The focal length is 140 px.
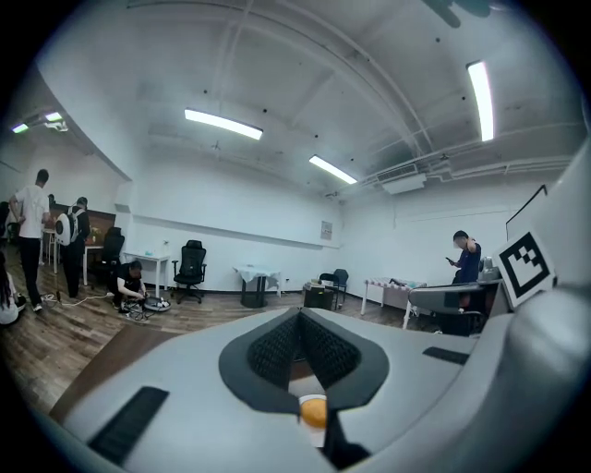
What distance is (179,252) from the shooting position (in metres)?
2.619

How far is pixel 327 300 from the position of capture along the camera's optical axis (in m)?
2.658

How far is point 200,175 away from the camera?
112.19 inches

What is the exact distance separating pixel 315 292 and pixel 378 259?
2246 millimetres

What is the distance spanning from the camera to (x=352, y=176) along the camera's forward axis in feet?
9.626

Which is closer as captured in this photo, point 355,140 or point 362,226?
point 355,140

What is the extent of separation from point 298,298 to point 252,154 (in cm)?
394.2

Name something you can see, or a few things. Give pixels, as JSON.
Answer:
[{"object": "food", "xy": [313, 410]}]

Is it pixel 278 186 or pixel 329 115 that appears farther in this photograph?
pixel 278 186

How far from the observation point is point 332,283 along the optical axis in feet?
12.184

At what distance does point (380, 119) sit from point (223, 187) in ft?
12.161

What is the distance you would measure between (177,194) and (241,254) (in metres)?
2.119

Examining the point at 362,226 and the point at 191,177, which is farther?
the point at 362,226

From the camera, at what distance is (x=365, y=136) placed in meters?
2.397

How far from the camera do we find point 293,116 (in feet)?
7.215

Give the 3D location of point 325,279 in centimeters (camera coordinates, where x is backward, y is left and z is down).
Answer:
(-313.6, -63.4, 98.5)

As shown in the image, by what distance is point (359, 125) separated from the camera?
7.104 ft

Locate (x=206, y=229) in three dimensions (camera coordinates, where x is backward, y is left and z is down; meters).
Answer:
(-2.958, 2.161, -0.177)
